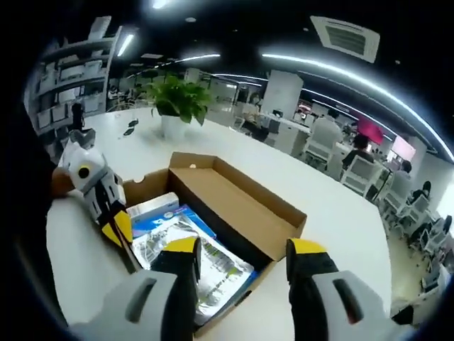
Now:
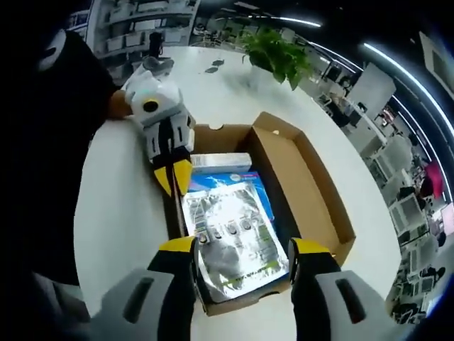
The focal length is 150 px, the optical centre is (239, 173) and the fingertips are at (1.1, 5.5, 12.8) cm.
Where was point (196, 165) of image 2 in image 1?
[133, 216]
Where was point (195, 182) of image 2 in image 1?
[137, 230]
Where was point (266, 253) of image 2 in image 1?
[221, 265]
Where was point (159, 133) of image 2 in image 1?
[96, 196]
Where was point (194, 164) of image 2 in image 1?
[131, 215]
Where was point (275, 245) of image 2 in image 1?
[226, 255]
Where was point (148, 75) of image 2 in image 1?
[76, 146]
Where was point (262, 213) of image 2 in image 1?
[201, 234]
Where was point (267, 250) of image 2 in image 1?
[221, 261]
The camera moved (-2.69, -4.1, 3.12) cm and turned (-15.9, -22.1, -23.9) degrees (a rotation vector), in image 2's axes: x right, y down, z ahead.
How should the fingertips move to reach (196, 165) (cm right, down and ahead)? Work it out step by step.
In image 1: (133, 216)
Lens distortion: large, but it has little effect on this depth
Without the rotation = (133, 216) rotated by (15.9, 22.1, 23.9) degrees = (204, 143)
Parallax in y = 143 − 165 = -22 px
Pixels from centre = 143 − 173 = -30 px
Depth = (focal length × move down − pixels from centre × move ahead) / parallax = (150 × (-4.1) − (-30) × 3.12) / (-22) = (-615 − (-93.6)) / (-22) = -521.4 / (-22) = 23.7 cm
Right of the camera ≈ -7.0 cm
Down from the camera ≈ -1.2 cm
Offset = (right, down, depth) − fingertips = (-7.0, -1.2, 23.7) − (1.1, 5.5, 12.8) = (-8.1, -6.7, 10.9) cm
If I closed now, would that point be between the fingertips? no
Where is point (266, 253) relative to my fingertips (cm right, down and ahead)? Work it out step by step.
In image 1: (221, 265)
Lens distortion: large, but it has little effect on this depth
Without the rotation = (221, 265) rotated by (15.9, 22.1, 23.9) degrees = (253, 213)
Parallax in y = 213 − 253 = -40 px
Pixels from centre = 213 − 173 = 40 px
Depth = (focal length × move down − pixels from centre × move ahead) / parallax = (150 × (-4.1) − 40 × 3.12) / (-40) = (-615 − 124.8) / (-40) = -739.8 / (-40) = 18.5 cm
Right of the camera ≈ 3.8 cm
Down from the camera ≈ 11.3 cm
Offset = (right, down, depth) − fingertips = (3.8, 11.3, 18.5) − (1.1, 5.5, 12.8) = (2.7, 5.8, 5.7) cm
If I closed now, would that point be between the fingertips? no
